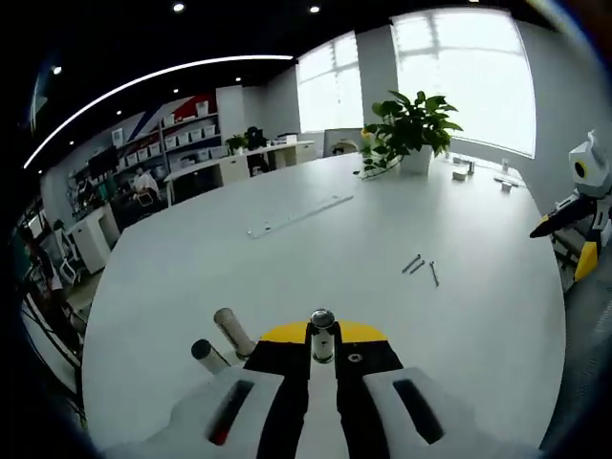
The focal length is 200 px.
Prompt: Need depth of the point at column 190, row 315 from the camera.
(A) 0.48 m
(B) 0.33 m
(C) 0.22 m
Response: C

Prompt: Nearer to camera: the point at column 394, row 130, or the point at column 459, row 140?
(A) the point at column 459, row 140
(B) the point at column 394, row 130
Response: B

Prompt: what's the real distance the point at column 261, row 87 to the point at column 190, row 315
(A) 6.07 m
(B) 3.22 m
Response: A

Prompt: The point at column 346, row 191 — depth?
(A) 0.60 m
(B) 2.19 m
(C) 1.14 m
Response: A

